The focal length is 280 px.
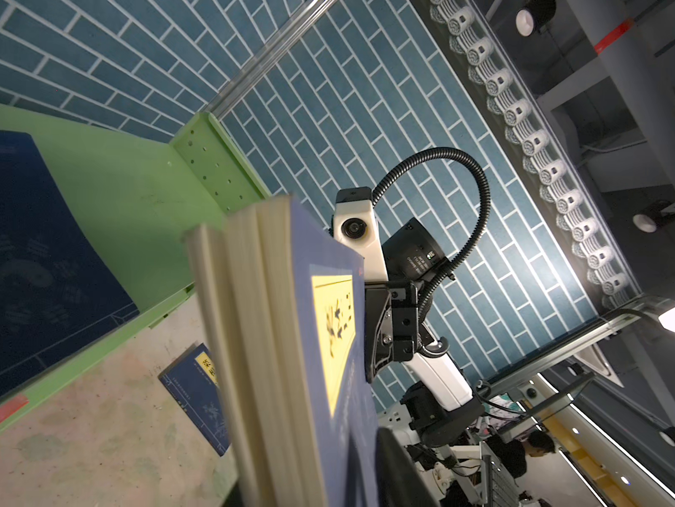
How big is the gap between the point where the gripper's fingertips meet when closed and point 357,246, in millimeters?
145

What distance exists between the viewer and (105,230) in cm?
24.7

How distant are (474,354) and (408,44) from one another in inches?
30.21

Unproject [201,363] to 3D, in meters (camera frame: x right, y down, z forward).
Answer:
(-0.300, 0.227, 0.596)

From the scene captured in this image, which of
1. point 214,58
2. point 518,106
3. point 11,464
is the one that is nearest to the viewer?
point 11,464

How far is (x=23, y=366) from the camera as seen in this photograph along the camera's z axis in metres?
0.13

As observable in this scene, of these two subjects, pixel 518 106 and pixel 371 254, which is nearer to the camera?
pixel 371 254

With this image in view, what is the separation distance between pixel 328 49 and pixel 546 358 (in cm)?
94.0

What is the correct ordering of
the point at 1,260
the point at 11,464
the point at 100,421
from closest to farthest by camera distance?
the point at 1,260 → the point at 11,464 → the point at 100,421

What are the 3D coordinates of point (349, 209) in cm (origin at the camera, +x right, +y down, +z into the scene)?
(0.8, -2.8, 21.1)

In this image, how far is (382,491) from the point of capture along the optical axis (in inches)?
2.77

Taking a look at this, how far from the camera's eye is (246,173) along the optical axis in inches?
18.81

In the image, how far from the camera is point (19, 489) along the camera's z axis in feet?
0.93

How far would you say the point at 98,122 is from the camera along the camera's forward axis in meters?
0.59

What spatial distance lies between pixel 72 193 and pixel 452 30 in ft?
2.66

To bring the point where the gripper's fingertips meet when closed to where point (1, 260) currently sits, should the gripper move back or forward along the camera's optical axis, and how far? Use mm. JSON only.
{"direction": "forward", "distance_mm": 53}

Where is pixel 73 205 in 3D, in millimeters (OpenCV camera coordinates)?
(-223, -38, 233)

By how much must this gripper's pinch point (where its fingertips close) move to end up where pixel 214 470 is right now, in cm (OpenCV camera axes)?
(-22.3, 31.7, 40.1)

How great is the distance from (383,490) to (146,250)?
0.30 m

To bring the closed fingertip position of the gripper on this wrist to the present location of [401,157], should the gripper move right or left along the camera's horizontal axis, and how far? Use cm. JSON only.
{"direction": "right", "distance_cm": 16.8}

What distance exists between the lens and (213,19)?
587 millimetres

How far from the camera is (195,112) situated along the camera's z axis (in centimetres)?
75.2

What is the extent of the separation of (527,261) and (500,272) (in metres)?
0.07

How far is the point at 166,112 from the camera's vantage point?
686 millimetres

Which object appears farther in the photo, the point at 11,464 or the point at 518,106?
the point at 518,106

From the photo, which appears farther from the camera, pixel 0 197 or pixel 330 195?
pixel 330 195

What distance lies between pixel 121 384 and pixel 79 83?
1.613ft
